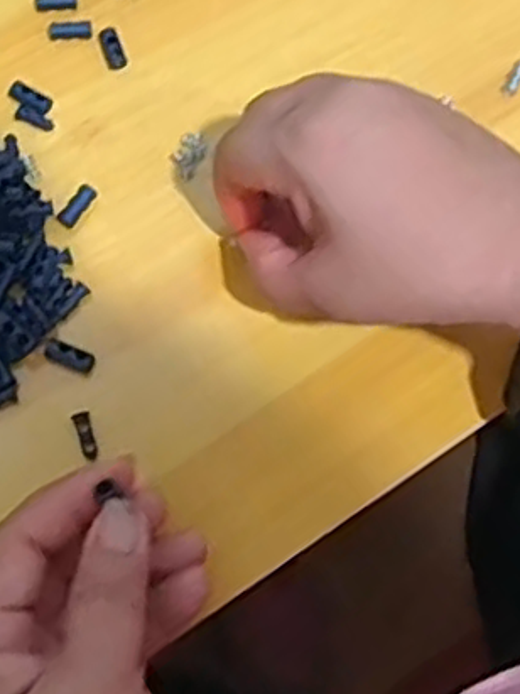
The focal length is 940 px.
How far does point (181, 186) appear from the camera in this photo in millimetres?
378

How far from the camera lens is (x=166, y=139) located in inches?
15.09

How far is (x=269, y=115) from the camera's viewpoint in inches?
12.16

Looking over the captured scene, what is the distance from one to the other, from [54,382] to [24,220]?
0.064m

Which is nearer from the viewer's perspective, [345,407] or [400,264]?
[400,264]

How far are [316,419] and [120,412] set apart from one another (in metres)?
0.073

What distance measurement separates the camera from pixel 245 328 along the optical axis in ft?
1.194

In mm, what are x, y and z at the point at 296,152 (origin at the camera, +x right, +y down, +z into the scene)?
(12, -61, 293)

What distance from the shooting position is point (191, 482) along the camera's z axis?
13.57 inches

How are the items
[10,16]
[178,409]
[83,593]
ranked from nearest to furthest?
[83,593] < [178,409] < [10,16]

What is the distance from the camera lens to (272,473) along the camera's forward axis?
354 mm

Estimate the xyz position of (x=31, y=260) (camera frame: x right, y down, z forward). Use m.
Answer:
(-0.088, -0.032, 0.356)

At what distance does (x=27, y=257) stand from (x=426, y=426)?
163mm

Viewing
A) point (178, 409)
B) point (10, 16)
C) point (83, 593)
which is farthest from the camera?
point (10, 16)

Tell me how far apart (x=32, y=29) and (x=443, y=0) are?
0.604 feet

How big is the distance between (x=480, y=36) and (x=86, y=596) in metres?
0.287

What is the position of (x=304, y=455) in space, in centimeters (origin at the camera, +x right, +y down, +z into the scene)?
(1.6, 3.9, 35.9)

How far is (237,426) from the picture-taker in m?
0.355

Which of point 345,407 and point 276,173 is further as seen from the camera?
point 345,407

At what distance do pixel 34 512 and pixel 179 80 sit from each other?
0.195 m

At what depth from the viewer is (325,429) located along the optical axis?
0.361 m

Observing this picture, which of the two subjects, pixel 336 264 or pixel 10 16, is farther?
pixel 10 16

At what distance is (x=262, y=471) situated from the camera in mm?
354
